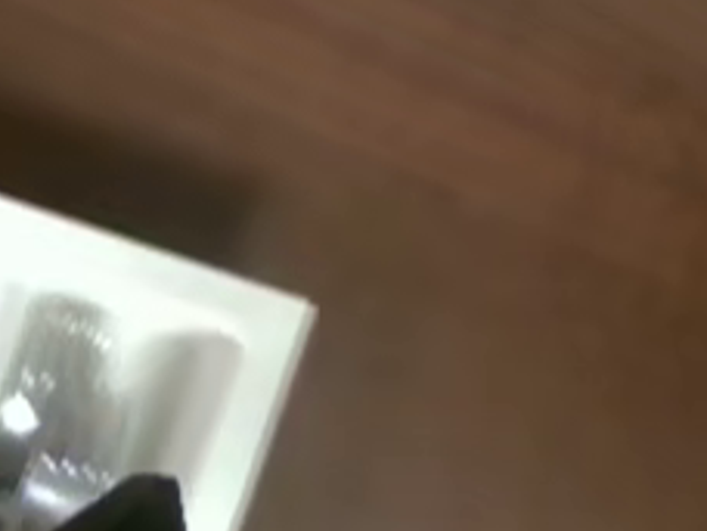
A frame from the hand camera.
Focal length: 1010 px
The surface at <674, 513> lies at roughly 41.9 cm from the camera.
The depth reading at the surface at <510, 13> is 41.6 cm.
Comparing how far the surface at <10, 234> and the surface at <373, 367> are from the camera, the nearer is the surface at <10, 234>.
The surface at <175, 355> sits 35.8 cm from the camera.
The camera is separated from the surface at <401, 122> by 40.2 cm.
